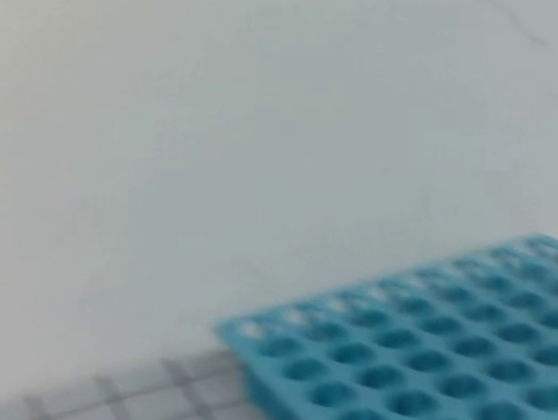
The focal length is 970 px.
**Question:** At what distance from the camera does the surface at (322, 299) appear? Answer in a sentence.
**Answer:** Looking through the camera, the surface at (322, 299) is about 26.0 in away.

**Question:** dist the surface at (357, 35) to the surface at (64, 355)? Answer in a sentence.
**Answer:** The estimated distance from the surface at (64, 355) to the surface at (357, 35) is 11.8 in.

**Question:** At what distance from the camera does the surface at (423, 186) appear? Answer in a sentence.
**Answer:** The surface at (423, 186) lies at roughly 29.3 in from the camera.

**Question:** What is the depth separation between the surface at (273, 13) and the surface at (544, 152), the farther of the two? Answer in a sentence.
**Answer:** The surface at (544, 152) sits deeper in the scene than the surface at (273, 13), by 5.3 in.

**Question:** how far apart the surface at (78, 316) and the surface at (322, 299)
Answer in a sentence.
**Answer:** A straight line from the surface at (78, 316) to the surface at (322, 299) would be 6.5 in long.

